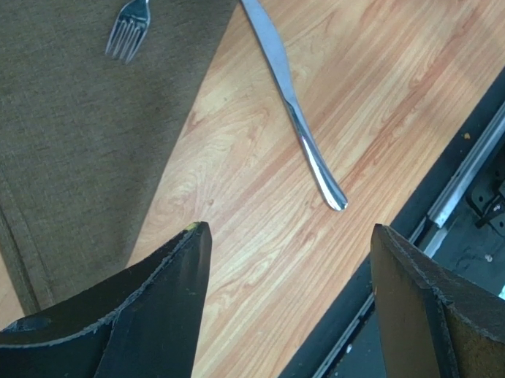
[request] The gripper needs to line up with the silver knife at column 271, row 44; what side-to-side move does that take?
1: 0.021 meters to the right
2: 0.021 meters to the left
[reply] 2
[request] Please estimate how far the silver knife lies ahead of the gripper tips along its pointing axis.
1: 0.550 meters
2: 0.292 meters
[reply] 2
